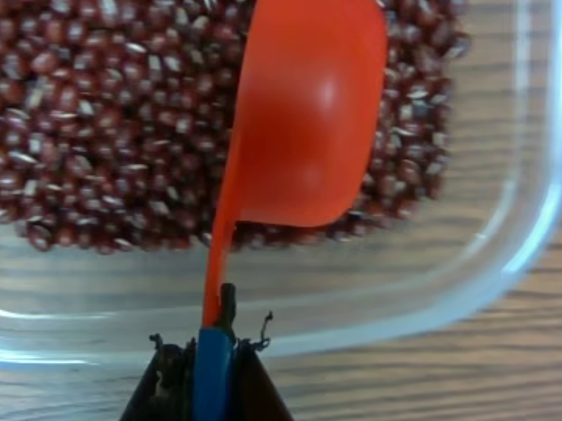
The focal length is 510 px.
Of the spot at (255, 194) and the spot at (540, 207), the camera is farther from the spot at (540, 207).
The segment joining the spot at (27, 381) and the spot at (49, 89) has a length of 11 cm.
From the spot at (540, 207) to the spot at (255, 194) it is 14 cm.
